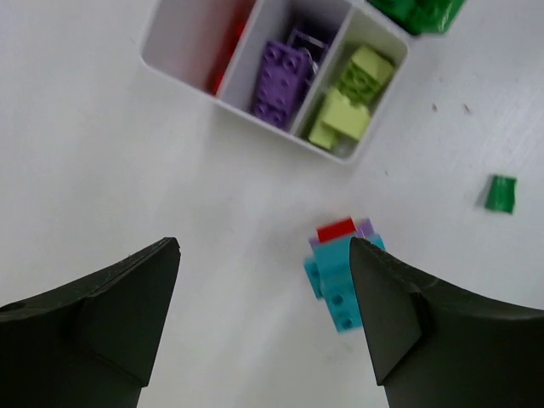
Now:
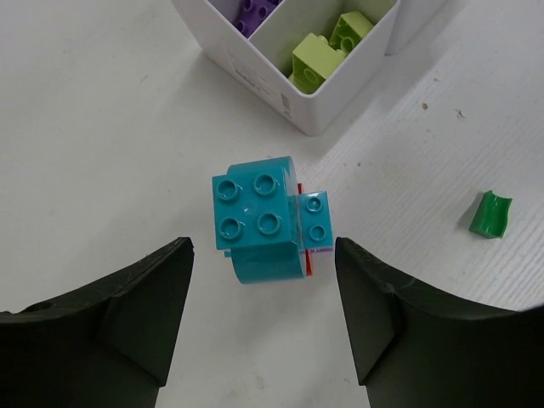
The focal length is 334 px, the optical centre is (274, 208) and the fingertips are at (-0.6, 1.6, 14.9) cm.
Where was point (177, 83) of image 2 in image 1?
[203, 132]
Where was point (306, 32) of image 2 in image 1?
[325, 88]
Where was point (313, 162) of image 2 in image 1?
[348, 180]
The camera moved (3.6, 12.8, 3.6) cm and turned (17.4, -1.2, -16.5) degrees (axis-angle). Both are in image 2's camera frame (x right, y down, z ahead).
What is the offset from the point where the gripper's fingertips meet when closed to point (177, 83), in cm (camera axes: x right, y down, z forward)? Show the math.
In image 1: (203, 132)
Lens distortion: small
Without the rotation = (203, 132) rotated by (-17.4, 1.2, 16.5) degrees = (222, 218)
Disparity in y = 218 - 83 = 135 px
Pixels from centre = 218 - 208 = 10 px
Depth = (focal length * move down - pixels from centre * move ahead) / disparity = (334 * 12.8 - 10 * 3.6) / 135 = (4275.2 - 36) / 135 = 4239.2 / 135 = 31.4 cm
Right of the camera ≈ -9.2 cm
Down from the camera ≈ -11.9 cm
From the fingertips = (right, down, depth) - fingertips = (-9.2, -11.9, 31.4) - (-0.6, 1.6, 14.9) = (-8.6, -13.5, 16.5) cm
Between the fingers? no
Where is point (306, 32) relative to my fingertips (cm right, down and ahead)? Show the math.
In image 1: (325, 88)
Lens distortion: small
Without the rotation = (325, 88) rotated by (-17.4, 1.2, 16.5) degrees = (346, 212)
Disparity in y = 212 - 32 = 180 px
Pixels from centre = 212 - 208 = 4 px
Depth = (focal length * move down - pixels from centre * move ahead) / disparity = (334 * 12.8 - 4 * 3.6) / 180 = (4275.2 - 14.4) / 180 = 4260.8 / 180 = 23.7 cm
Right of the camera = (x - centre x) * depth / focal length = (306 - 274) * 23.7 / 334 = 2.3 cm
Down from the camera = (y - centre y) * depth / focal length = (32 - 208) * 23.7 / 334 = -12.5 cm
From the fingertips = (right, down, depth) - fingertips = (2.3, -12.5, 23.7) - (-0.6, 1.6, 14.9) = (2.9, -14.1, 8.8) cm
Between the fingers? no
